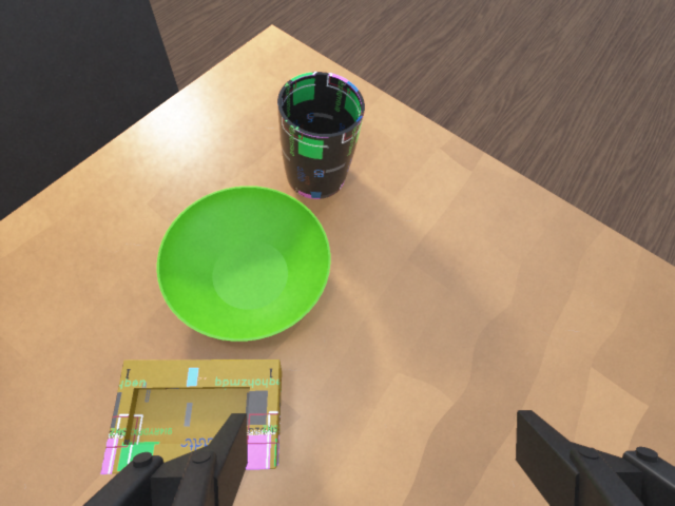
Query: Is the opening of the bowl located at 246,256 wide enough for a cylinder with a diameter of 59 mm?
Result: yes
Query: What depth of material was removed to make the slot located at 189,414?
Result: 9 mm
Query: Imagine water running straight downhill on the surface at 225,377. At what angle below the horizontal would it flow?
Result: 0°
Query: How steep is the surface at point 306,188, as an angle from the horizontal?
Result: 84°
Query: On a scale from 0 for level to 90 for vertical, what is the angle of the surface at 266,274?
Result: 0°
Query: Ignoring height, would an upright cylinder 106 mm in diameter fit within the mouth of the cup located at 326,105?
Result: no
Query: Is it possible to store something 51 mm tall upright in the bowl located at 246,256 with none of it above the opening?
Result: no
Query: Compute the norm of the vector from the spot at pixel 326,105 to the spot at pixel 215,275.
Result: 175 mm
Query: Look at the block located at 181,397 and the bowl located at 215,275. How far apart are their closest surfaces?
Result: 15 mm
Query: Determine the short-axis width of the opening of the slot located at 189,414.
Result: 31 mm
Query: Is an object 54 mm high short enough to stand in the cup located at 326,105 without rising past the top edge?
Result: yes
